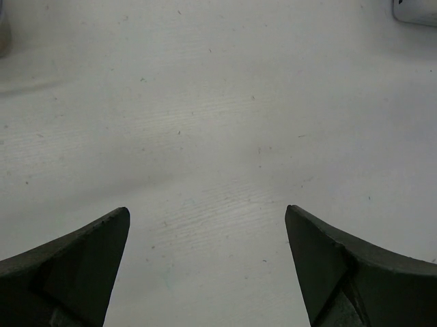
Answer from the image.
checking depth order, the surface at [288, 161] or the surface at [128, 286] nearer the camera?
surface at [128, 286]

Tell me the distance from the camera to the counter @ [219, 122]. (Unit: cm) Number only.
31.7

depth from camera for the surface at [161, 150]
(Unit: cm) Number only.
29.9

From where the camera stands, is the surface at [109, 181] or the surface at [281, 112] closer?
surface at [109, 181]

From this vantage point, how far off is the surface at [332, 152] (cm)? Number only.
36.1

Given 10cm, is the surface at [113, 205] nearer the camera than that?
no

